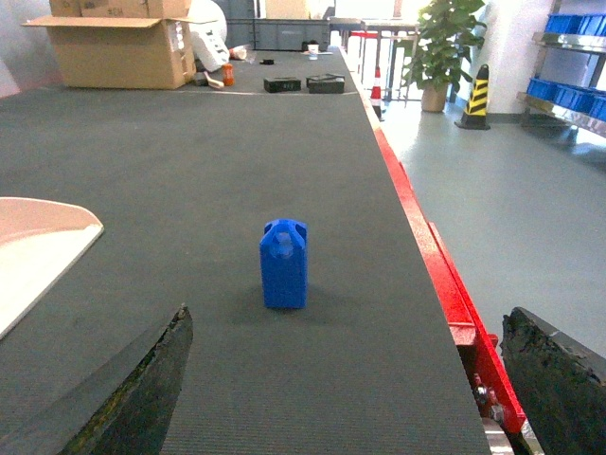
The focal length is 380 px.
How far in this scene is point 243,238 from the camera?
21.39 inches

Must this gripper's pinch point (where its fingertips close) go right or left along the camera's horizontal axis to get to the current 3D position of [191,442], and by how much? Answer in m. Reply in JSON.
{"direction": "left", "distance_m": 0.100}

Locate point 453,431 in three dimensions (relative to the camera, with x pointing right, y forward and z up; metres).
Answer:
(0.113, 0.295, -0.158)

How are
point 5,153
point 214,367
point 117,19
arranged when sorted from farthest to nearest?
1. point 117,19
2. point 5,153
3. point 214,367

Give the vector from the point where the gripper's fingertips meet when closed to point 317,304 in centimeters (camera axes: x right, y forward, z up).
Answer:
(0.0, 31.7, -5.7)

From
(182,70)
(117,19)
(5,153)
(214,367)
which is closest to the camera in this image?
(214,367)

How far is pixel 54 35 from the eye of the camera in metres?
1.41

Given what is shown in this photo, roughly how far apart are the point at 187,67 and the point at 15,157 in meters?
0.99

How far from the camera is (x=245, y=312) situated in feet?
1.33

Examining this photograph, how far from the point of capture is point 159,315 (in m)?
0.40

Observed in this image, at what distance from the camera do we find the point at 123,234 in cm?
55.0

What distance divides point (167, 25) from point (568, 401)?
167.2 cm

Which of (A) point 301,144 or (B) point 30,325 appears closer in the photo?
(B) point 30,325

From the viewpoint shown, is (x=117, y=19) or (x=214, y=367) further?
(x=117, y=19)

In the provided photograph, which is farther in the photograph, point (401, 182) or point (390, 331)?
point (401, 182)

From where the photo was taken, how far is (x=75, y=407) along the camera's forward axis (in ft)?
0.21

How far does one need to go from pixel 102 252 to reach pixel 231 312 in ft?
0.76

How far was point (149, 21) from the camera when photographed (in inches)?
52.80

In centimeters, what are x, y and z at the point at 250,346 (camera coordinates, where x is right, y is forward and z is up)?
(-5.8, 36.5, -11.0)

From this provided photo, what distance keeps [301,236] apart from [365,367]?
0.473 feet

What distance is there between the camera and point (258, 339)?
0.37 m

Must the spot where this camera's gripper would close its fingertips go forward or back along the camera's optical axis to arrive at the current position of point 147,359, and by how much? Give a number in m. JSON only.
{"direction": "back", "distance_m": 0.025}

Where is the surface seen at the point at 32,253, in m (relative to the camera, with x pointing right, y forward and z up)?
(-0.371, 0.497, -0.027)

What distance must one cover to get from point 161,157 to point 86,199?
0.23 m

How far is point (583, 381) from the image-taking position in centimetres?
7.2

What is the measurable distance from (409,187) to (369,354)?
0.43 metres

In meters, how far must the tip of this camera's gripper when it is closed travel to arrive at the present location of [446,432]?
0.26
